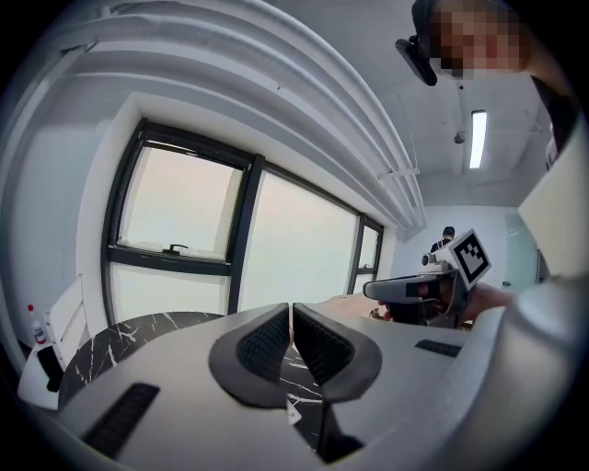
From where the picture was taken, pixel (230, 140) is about 82 cm away.
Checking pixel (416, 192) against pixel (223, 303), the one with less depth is pixel (223, 303).
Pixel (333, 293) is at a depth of 175 cm.
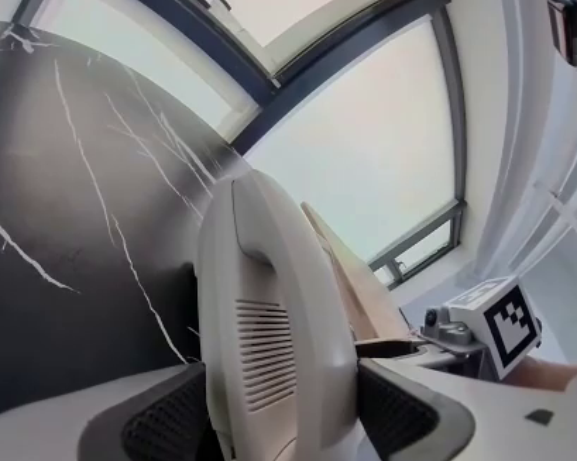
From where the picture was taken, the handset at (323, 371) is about 8 cm away.
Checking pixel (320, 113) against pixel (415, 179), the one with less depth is pixel (320, 113).
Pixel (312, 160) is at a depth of 106 cm.
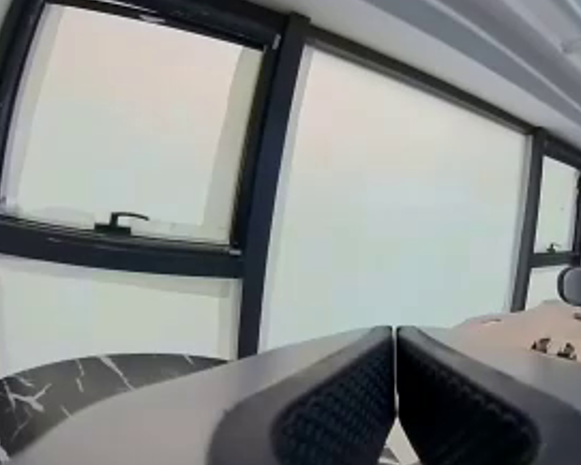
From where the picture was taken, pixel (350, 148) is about 128 cm away.
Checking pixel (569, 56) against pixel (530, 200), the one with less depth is pixel (569, 56).
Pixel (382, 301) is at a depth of 144 cm.
